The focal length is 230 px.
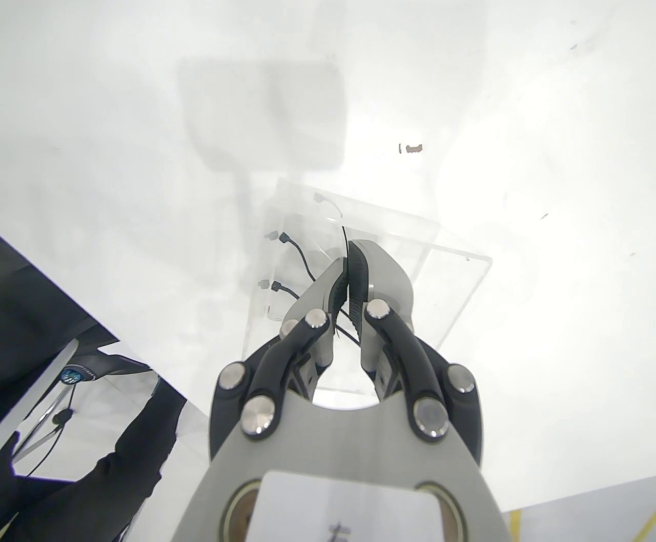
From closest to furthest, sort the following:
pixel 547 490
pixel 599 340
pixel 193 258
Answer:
pixel 193 258, pixel 599 340, pixel 547 490

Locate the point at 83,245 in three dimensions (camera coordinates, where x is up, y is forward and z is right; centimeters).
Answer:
(0.4, 12.3, -14.3)

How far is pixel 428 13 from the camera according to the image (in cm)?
9.1

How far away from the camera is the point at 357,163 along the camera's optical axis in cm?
11.4

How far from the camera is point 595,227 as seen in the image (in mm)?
138

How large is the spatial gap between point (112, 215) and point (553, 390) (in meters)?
0.352

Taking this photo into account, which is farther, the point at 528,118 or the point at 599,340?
the point at 599,340

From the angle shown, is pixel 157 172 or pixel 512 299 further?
pixel 512 299

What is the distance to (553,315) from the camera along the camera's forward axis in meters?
0.168

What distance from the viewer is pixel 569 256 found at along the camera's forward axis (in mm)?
146

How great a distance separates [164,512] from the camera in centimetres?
161.1

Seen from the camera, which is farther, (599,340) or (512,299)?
(599,340)

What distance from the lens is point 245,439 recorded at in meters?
0.055

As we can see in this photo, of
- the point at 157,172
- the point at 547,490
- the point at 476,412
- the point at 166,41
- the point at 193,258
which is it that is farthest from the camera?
the point at 547,490

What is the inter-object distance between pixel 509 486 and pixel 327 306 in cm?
40.1

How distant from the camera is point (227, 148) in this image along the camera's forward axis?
0.353ft

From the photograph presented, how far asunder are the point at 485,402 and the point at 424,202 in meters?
0.205

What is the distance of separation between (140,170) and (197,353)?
0.406ft

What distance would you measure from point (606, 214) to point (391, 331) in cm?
15.7

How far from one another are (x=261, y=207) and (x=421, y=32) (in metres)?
0.104

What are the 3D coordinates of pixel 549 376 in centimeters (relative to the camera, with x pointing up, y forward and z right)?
(-10.7, 19.9, 17.6)

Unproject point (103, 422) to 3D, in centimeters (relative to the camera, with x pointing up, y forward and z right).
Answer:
(-85.0, 114.8, -123.1)

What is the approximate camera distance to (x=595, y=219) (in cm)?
13.5
